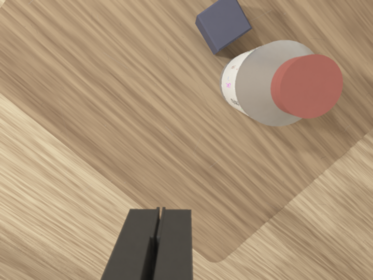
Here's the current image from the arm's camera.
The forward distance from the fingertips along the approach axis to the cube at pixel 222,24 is 12.3 cm.
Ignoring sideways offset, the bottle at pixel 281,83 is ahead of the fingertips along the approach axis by 3.2 cm.
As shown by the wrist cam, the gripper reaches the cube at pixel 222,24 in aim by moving up.
